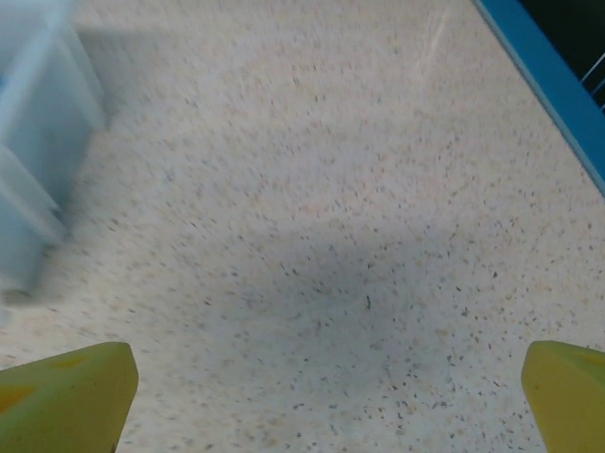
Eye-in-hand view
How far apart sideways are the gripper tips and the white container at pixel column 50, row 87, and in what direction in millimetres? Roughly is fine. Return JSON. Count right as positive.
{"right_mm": -149}
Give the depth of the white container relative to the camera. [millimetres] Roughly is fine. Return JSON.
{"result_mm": 209}
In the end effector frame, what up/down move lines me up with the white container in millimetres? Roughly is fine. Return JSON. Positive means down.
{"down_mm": -42}
